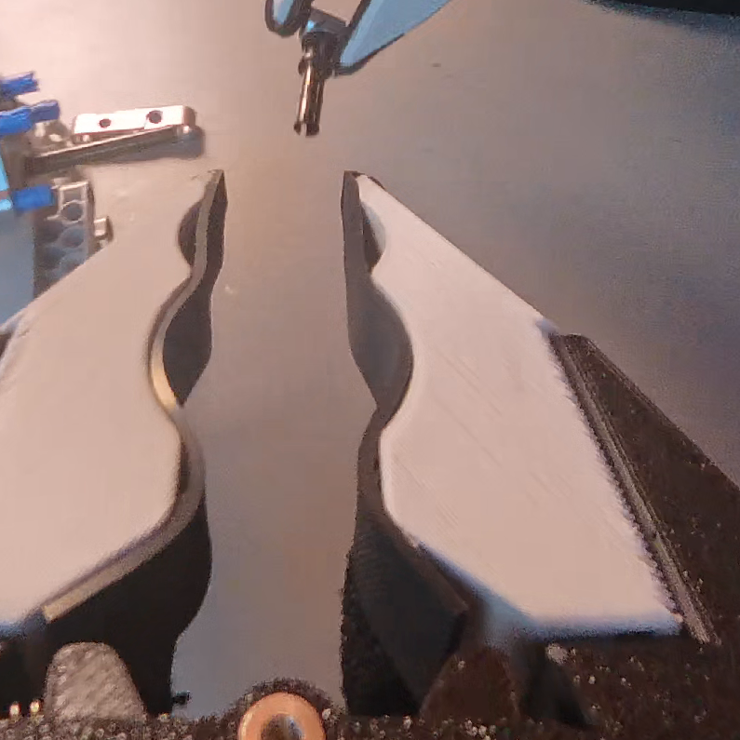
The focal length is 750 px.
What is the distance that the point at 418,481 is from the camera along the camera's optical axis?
0.079 metres

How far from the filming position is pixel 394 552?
75 millimetres

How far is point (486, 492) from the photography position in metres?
0.079

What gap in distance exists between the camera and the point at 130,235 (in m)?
0.109

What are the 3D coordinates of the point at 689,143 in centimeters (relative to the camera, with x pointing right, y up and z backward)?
(9.2, 6.7, -22.0)

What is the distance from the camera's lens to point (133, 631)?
72 mm

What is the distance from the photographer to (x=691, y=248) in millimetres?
206

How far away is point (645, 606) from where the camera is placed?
71 mm

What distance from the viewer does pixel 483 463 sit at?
0.269ft

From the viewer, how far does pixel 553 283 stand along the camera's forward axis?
20.3cm
